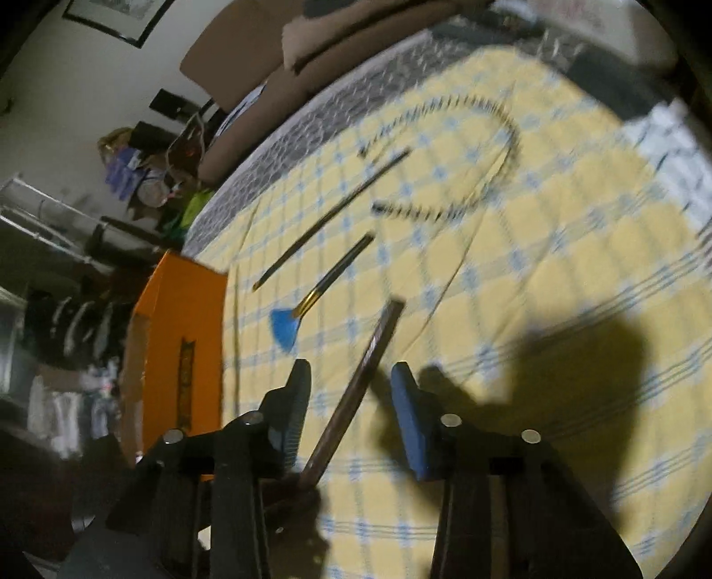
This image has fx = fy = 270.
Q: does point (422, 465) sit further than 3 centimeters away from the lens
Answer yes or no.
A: Yes.
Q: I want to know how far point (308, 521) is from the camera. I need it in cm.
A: 15.3
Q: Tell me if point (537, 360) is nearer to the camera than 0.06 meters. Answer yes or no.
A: No.
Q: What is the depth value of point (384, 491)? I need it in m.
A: 0.132
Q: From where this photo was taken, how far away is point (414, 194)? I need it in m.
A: 0.190
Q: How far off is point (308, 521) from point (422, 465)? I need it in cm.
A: 15.7
